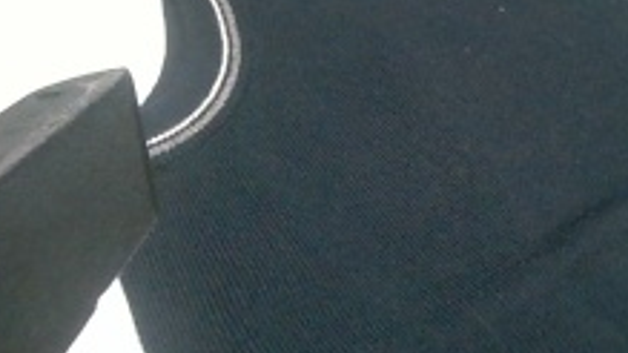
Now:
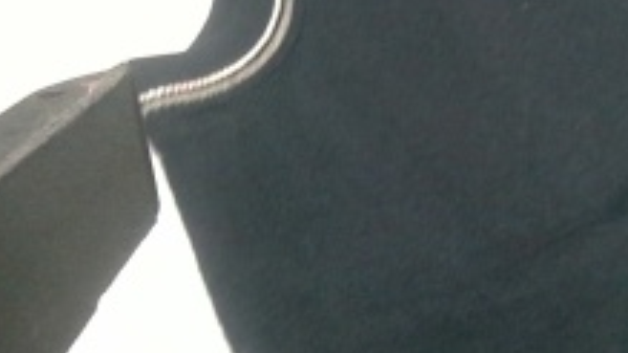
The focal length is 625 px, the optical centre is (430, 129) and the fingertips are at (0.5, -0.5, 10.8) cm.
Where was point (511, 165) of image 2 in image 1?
[450, 204]
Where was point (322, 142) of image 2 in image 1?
[262, 194]
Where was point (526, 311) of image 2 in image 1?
[462, 350]
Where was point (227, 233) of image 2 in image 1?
[164, 292]
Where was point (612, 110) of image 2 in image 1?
[552, 144]
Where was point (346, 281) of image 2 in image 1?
[278, 331]
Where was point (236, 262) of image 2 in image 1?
[171, 319]
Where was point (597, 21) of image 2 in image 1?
[538, 59]
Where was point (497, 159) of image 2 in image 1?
[436, 199]
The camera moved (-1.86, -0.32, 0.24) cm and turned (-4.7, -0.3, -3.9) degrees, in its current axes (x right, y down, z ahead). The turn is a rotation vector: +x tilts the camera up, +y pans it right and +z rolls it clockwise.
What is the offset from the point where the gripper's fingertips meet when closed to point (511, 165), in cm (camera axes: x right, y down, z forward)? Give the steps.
Same point in image 1: (450, 204)
Lens distortion: small
With the camera's turn undone = (450, 204) rotated by (4.7, 0.3, 3.9) degrees = (450, 154)
Disparity in x = 450 − 511 = -61 px
Pixels from centre = 450 − 430 = 20 px
Depth = (focal length × move right − pixels from centre × move ahead) ÷ disparity = (625 × (-1.86) − 20 × 0.24) ÷ (-61) = (-1162.5 − 4.8) ÷ (-61) = -1167.3 ÷ (-61) = 19.1 cm
Right of the camera = (x − centre x) × depth ÷ focal length = (511 − 430) × 19.1 ÷ 625 = 2.5 cm
Down from the camera = (y − centre y) × depth ÷ focal length = (165 − 129) × 19.1 ÷ 625 = 1.1 cm
From the fingertips = (right, down, depth) − fingertips = (2.5, 1.1, 19.1) − (0.5, -0.5, 10.8) = (2.0, 1.6, 8.3) cm
Would the fingertips close on that exact spot? no
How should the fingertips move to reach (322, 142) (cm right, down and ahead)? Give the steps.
Same point in image 1: (262, 194)
Lens distortion: small
With the camera's turn undone = (262, 194) rotated by (4.7, 0.3, 3.9) degrees = (264, 131)
Disparity in x = 264 − 322 = -58 px
Pixels from centre = 264 − 430 = -166 px
Depth = (focal length × move right − pixels from centre × move ahead) ÷ disparity = (625 × (-1.86) − (-166) × 0.24) ÷ (-58) = (-1162.5 − (-39.84)) ÷ (-58) = -1122.66 ÷ (-58) = 19.4 cm
Right of the camera = (x − centre x) × depth ÷ focal length = (322 − 430) × 19.4 ÷ 625 = -3.4 cm
Down from the camera = (y − centre y) × depth ÷ focal length = (142 − 129) × 19.4 ÷ 625 = 0.4 cm
From the fingertips = (right, down, depth) − fingertips = (-3.4, 0.4, 19.4) − (0.5, -0.5, 10.8) = (-3.9, 0.9, 8.6) cm
Would the fingertips close on that exact spot? no
